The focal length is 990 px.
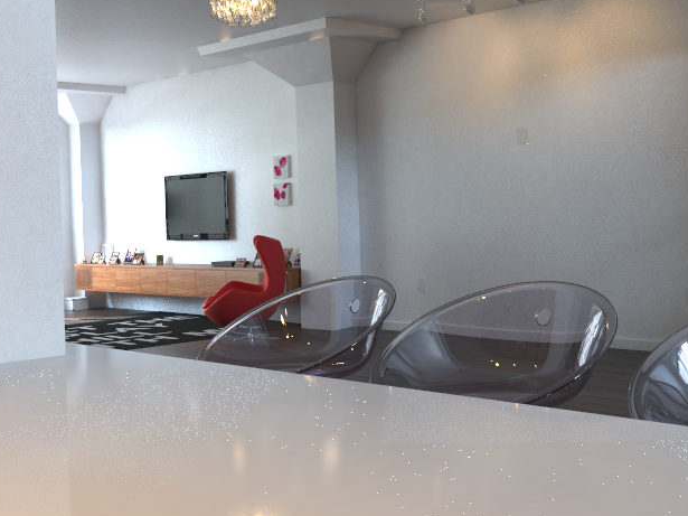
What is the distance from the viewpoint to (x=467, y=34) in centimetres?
911

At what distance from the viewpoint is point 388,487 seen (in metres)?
1.18

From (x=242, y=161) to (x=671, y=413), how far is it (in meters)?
10.3

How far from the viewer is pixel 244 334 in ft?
8.83

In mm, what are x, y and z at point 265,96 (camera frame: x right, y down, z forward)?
(-890, -1839, 11357)

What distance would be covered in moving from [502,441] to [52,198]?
4.93 ft

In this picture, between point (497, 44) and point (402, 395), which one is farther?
point (497, 44)

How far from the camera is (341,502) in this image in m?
1.14

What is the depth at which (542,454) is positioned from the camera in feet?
4.25

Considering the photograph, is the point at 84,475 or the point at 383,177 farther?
the point at 383,177

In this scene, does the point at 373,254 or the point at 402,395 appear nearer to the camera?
the point at 402,395

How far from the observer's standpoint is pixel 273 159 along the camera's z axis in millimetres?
11262

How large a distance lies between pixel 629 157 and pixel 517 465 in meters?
7.07

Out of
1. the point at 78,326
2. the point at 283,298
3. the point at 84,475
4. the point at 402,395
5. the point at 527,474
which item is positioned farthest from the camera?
the point at 78,326

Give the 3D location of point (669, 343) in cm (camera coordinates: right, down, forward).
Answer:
(60, 16, 178)

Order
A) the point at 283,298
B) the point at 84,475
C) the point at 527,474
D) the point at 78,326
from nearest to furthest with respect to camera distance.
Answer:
the point at 527,474 < the point at 84,475 < the point at 283,298 < the point at 78,326

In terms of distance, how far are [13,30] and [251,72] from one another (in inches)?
365

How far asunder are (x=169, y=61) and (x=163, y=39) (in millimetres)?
1379

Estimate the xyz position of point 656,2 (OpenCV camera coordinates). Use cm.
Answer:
(248, -203, 764)

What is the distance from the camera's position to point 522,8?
8.61 meters

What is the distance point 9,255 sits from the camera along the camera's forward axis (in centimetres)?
242

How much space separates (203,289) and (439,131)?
12.1 feet

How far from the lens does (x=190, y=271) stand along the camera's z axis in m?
11.8
